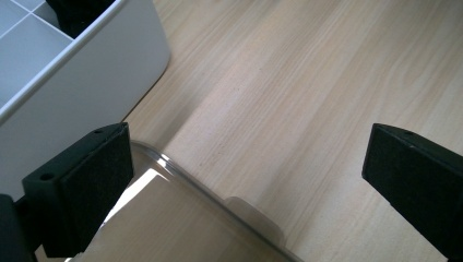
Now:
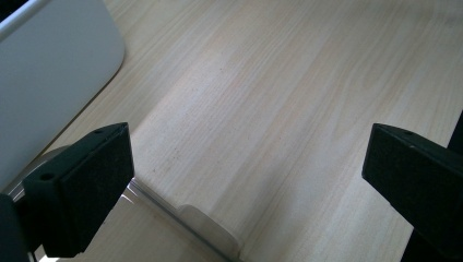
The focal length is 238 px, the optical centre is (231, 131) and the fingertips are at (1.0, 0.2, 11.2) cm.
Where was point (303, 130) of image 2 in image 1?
[343, 126]
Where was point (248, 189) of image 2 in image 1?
[291, 183]
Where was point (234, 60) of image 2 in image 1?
[272, 60]
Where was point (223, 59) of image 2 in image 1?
[262, 59]
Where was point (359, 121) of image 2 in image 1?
[401, 118]
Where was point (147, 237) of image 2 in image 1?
[198, 225]
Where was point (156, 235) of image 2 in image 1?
[206, 223]
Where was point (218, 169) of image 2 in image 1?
[262, 164]
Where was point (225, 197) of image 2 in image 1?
[269, 189]
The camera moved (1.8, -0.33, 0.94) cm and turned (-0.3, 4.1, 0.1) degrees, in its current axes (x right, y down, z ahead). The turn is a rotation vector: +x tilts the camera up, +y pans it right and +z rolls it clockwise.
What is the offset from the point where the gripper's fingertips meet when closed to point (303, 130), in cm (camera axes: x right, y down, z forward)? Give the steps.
Match in image 1: (343, 126)
Lens distortion: small
Without the rotation = (343, 126) rotated by (0.3, -4.1, -0.1) degrees = (323, 125)
Shift in x = 323 - 303 = 20 px
Pixels from centre = 323 - 231 = 92 px
Depth = (focal length * move right - pixels from centre * move ahead) / shift = (238 * 1.8 - 92 * 0.94) / 20 = (428.4 - 86.48) / 20 = 341.92 / 20 = 17.1 cm
Right of the camera = (x - centre x) * depth / focal length = (303 - 231) * 17.1 / 238 = 5.2 cm
Down from the camera = (y - centre y) * depth / focal length = (130 - 131) * 17.1 / 238 = -0.1 cm
Offset = (right, down, depth) - fingertips = (5.2, -0.1, 17.1) - (1.0, 0.2, 11.2) = (4.2, -0.3, 5.9) cm
Would closing now pinch that exact spot? no
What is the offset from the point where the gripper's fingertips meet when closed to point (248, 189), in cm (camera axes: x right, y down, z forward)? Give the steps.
Match in image 1: (291, 183)
Lens distortion: small
Without the rotation = (291, 183) rotated by (0.3, -4.1, -0.1) degrees = (273, 181)
Shift in x = 273 - 248 = 25 px
Pixels from centre = 273 - 231 = 42 px
Depth = (focal length * move right - pixels from centre * move ahead) / shift = (238 * 1.8 - 42 * 0.94) / 25 = (428.4 - 39.48) / 25 = 388.92 / 25 = 15.6 cm
Right of the camera = (x - centre x) * depth / focal length = (248 - 231) * 15.6 / 238 = 1.1 cm
Down from the camera = (y - centre y) * depth / focal length = (189 - 131) * 15.6 / 238 = 3.8 cm
Offset = (right, down, depth) - fingertips = (1.1, 3.8, 15.6) - (1.0, 0.2, 11.2) = (0.1, 3.6, 4.4) cm
Would closing now pinch that exact spot? no
